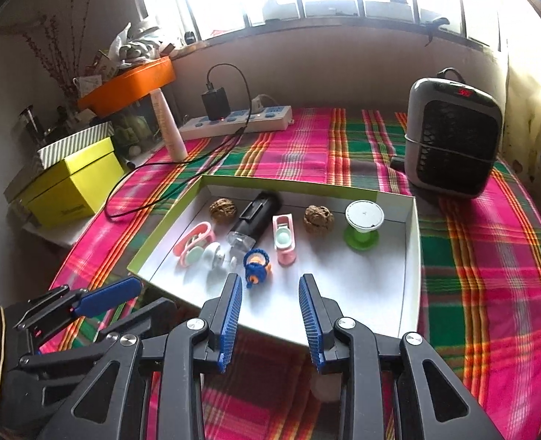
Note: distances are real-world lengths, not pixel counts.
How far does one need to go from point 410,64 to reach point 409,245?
46.3 centimetres

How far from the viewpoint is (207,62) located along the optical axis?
476 mm

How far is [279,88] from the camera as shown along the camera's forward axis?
1.617 ft

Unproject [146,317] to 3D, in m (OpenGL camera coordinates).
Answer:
(-0.071, -0.056, -0.108)

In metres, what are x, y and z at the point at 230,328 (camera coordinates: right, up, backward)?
(-0.016, -0.043, -0.082)

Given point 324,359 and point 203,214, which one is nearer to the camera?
point 324,359

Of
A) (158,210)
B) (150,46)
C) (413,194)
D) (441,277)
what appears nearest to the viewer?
(441,277)

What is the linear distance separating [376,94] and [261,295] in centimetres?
50.7

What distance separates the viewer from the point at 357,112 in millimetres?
418

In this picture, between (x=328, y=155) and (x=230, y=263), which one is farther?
(x=328, y=155)

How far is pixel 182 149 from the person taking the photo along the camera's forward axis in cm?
38.7

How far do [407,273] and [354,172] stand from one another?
0.154 meters

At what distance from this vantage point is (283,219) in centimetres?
21.4

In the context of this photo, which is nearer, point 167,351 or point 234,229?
point 167,351

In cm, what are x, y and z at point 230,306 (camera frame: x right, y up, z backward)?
(-1.7, -3.7, -9.2)

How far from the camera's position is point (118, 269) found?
23.4cm

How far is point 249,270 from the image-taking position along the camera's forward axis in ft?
0.595

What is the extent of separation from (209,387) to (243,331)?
55 millimetres

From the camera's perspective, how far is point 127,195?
0.352 m

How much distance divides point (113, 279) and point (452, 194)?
42.2cm

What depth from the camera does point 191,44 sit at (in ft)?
1.483

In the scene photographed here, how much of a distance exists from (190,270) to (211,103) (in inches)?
14.20

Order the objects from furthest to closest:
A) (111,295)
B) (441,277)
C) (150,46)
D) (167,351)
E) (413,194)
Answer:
(150,46) → (413,194) → (441,277) → (111,295) → (167,351)
